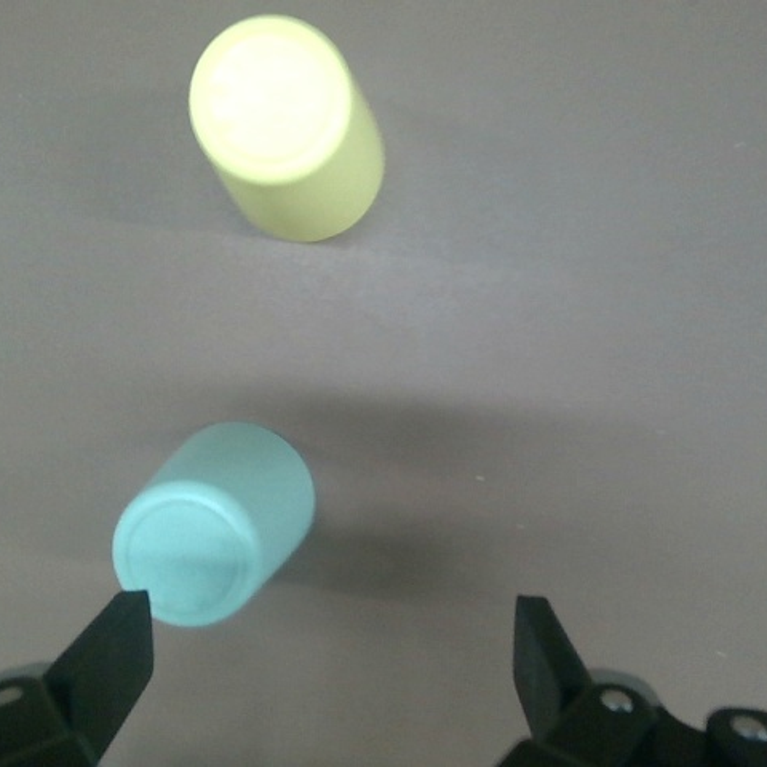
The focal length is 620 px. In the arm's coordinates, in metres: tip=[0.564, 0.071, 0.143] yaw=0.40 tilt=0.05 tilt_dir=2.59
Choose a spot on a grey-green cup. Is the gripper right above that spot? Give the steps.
Grey-green cup: at (216, 528)
Where the gripper would land: (363, 484)
Gap right in the picture ~ -0.049 m
Gap up in the picture ~ 0.004 m
Picture right, in the arm's axes = (cos(yaw), sin(yaw)) = (cos(0.40), sin(0.40)) = (0.921, 0.389)
Picture up, in the arm's axes = (-sin(yaw), cos(yaw)) = (-0.389, 0.921)
Move = gap right * picture right + gap up * picture up = -0.049 * (0.921, 0.389) + 0.004 * (-0.389, 0.921) = (-0.047, -0.015) m
Goal = tip + move = (0.564, 0.071) + (-0.047, -0.015) = (0.517, 0.056) m
Length of the move = sqrt((-0.047)**2 + (-0.015)**2) = 0.049 m
Lined up (within 0.02 m)? 0.049 >= 0.02, so no
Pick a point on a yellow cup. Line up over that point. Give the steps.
Yellow cup: at (290, 127)
Where the gripper would land: (363, 484)
Gap right in the picture ~ -0.020 m
Gap up in the picture ~ 0.145 m
Picture right, in the arm's axes = (cos(yaw), sin(yaw)) = (cos(0.40), sin(0.40)) = (0.921, 0.389)
Picture up, in the arm's axes = (-sin(yaw), cos(yaw)) = (-0.389, 0.921)
Move = gap right * picture right + gap up * picture up = -0.020 * (0.921, 0.389) + 0.145 * (-0.389, 0.921) = (-0.075, 0.126) m
Goal = tip + move = (0.564, 0.071) + (-0.075, 0.126) = (0.489, 0.197) m
Length of the move = sqrt((-0.075)**2 + 0.126**2) = 0.147 m
Lined up before moving (within 0.02 m)? 0.147 >= 0.02, so no
